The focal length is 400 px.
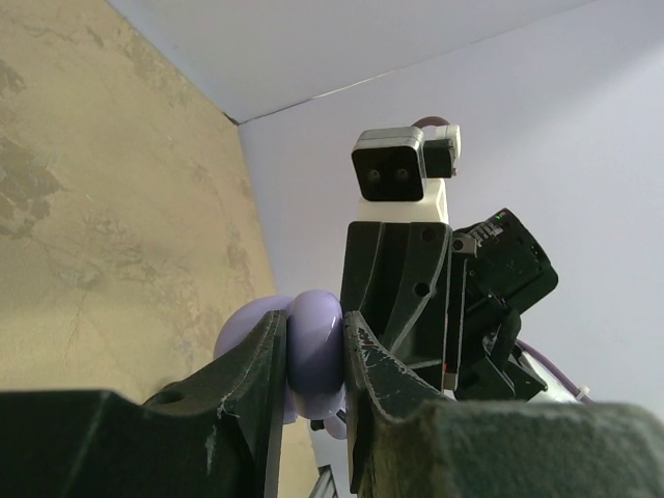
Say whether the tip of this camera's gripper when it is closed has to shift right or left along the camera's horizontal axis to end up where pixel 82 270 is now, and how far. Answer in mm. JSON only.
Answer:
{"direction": "left", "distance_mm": 201}

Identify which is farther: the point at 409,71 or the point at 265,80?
the point at 409,71

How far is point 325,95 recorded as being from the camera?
862 millimetres

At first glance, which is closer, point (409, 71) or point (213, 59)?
point (213, 59)

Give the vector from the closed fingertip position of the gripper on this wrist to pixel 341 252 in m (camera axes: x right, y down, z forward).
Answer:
(0.017, -0.025, 0.660)

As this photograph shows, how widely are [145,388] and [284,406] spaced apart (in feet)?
0.96

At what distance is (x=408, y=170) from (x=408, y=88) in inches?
26.12

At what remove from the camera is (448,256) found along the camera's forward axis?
0.740 ft

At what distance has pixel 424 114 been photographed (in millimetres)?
818

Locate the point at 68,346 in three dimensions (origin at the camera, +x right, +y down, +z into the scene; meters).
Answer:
(-0.199, 0.069, 0.296)

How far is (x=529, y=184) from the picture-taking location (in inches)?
30.18

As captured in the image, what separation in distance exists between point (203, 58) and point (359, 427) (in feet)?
2.36

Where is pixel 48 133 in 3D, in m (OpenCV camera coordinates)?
(-0.241, -0.100, 0.333)

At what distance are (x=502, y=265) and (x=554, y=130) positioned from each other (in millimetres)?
612

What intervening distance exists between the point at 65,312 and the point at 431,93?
2.465 feet

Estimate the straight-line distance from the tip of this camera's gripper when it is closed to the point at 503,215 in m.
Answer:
0.21

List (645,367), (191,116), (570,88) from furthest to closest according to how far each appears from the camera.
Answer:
(570,88) > (645,367) > (191,116)

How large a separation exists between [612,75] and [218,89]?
75.1 centimetres

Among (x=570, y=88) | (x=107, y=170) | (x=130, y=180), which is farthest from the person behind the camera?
(x=570, y=88)

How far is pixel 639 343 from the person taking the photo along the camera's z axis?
707mm

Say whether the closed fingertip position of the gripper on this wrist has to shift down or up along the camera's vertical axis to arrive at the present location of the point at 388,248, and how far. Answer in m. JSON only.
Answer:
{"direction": "up", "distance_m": 0.027}

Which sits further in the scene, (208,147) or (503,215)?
(208,147)

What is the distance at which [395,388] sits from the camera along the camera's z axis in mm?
80

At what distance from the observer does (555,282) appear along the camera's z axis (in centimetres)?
30.2

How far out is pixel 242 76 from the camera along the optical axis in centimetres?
73.2

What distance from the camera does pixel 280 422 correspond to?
119 mm

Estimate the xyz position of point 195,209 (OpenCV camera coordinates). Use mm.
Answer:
(-197, -60, 558)
